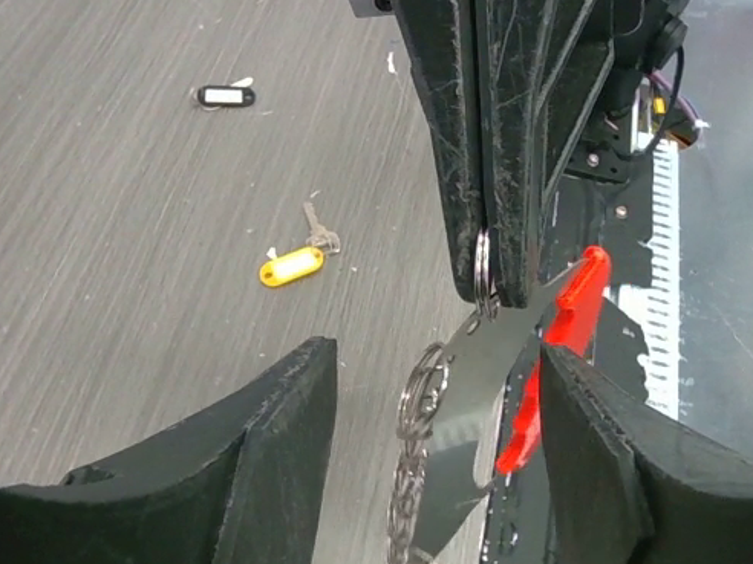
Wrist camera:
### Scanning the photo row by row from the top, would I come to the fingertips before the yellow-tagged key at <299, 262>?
No.

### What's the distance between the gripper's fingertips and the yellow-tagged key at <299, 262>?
Approximately 362 mm.

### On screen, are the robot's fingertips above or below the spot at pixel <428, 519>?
Above.

